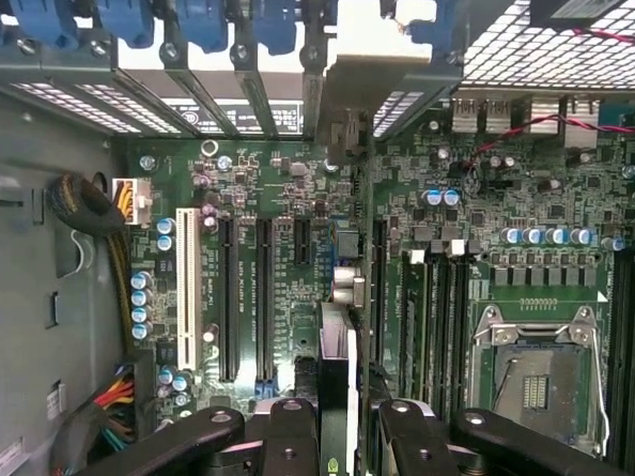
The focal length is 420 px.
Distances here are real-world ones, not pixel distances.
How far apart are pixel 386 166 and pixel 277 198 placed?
6.3 cm

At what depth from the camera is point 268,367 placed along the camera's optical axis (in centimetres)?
23.5

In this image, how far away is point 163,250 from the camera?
22.9 cm

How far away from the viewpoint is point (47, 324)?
0.171 m

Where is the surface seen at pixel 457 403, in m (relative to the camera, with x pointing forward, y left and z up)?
(0.240, -0.081, -0.096)

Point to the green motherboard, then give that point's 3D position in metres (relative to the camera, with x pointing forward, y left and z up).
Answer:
[289,196], at (0.233, 0.016, 0.023)

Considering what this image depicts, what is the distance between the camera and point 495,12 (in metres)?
0.122

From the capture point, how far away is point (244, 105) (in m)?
0.165

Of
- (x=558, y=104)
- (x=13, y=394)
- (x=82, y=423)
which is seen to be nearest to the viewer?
(x=13, y=394)

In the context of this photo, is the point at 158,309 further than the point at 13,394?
Yes

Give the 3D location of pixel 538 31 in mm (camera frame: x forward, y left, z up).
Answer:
(136, -72, 67)

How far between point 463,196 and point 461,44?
124mm

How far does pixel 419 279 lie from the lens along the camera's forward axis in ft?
0.757

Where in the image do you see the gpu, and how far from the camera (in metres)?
[336, 351], 0.128 metres

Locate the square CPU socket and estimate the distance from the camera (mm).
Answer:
(539,379), 241 mm

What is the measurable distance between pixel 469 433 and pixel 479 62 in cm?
13.7

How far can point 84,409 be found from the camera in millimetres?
183

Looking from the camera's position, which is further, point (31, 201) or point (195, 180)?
point (195, 180)

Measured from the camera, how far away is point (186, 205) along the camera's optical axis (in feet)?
0.759

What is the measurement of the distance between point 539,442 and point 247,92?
0.434 ft
